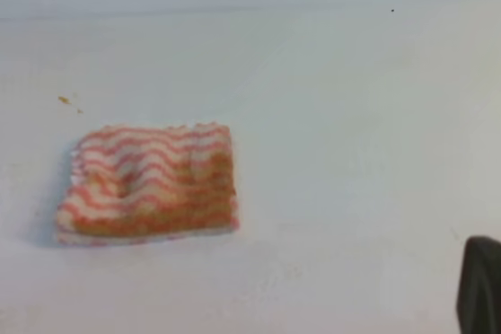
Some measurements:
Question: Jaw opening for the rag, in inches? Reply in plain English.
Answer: Roughly 4.1 in.

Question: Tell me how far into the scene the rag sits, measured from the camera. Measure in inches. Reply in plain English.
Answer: It's roughly 13.8 in from the lens.

